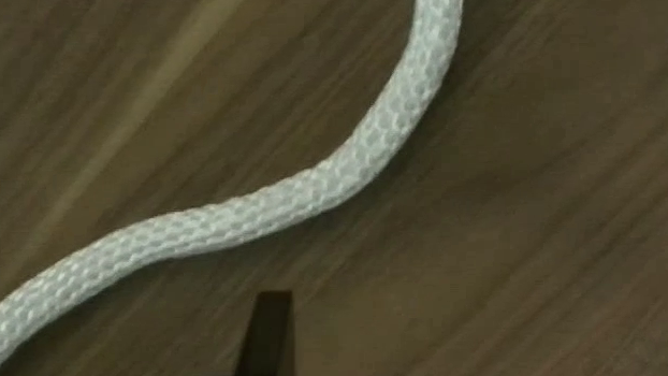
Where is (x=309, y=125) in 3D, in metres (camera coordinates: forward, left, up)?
(0.237, 0.007, 0.019)

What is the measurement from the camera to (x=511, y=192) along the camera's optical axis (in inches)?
9.44

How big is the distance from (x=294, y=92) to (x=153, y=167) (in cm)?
4.8

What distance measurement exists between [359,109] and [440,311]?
69 mm

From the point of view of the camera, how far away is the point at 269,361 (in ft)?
0.415

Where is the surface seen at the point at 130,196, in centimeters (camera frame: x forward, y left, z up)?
(24.2, 6.2, -0.3)

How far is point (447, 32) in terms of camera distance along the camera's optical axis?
21.6 centimetres

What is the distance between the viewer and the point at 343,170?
0.227 meters

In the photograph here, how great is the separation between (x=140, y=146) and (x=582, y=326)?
0.149 metres

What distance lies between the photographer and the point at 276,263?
9.63 inches

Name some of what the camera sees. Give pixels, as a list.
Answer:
- rope (205, 228)

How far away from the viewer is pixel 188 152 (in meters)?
0.239

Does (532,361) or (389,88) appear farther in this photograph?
(532,361)

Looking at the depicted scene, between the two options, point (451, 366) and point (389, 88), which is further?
point (451, 366)

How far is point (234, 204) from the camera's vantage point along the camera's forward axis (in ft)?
0.769

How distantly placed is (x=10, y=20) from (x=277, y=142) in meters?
0.084

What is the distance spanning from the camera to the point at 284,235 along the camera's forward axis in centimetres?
24.3

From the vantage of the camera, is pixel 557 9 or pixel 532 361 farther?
pixel 532 361
